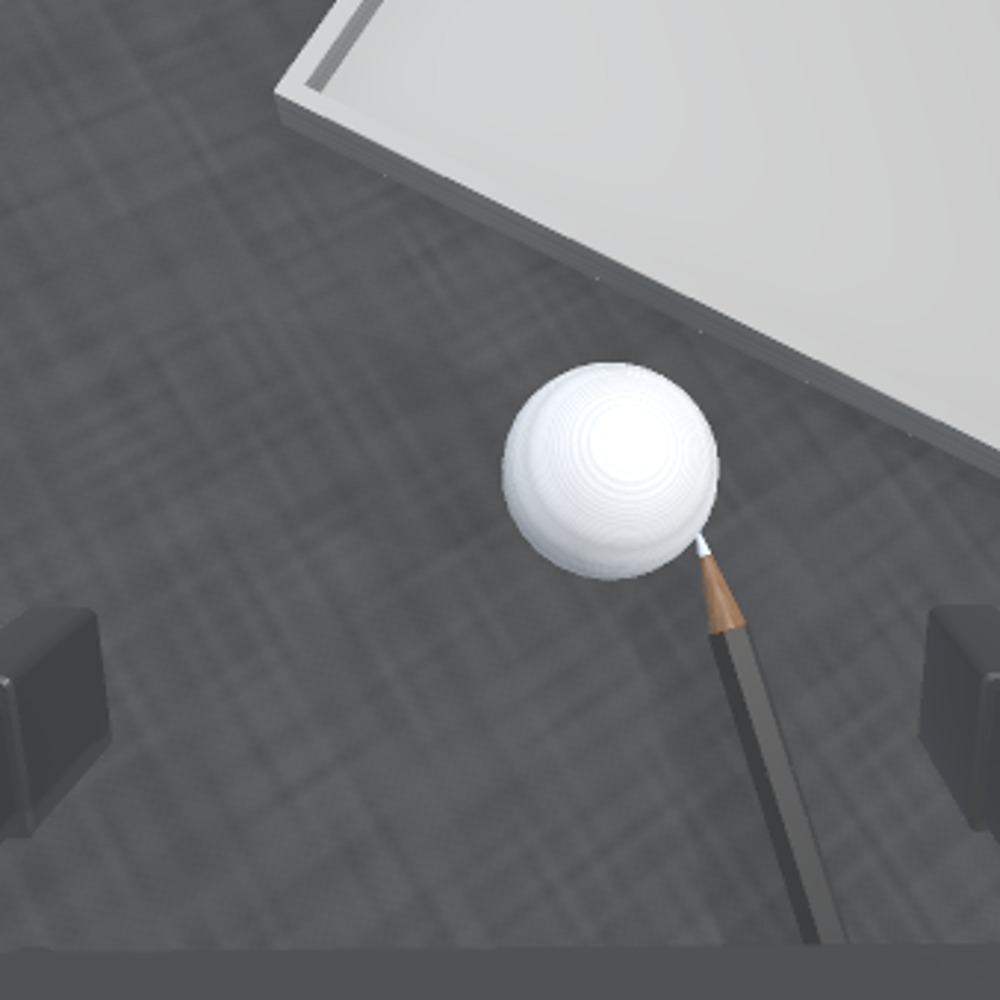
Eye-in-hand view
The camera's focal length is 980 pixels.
the ball at x=609, y=470 left-right relation to gripper: Right.
offset from gripper axis to the pencil at x=771, y=762: Right: 4.3 centimetres; down: 4.9 centimetres.
pixel x=275, y=821 sideways correction: Left: 4.9 centimetres.
pixel x=13, y=538 horizontal side vs hand: Left.
depth at the ball at x=609, y=470: 16.7 centimetres.
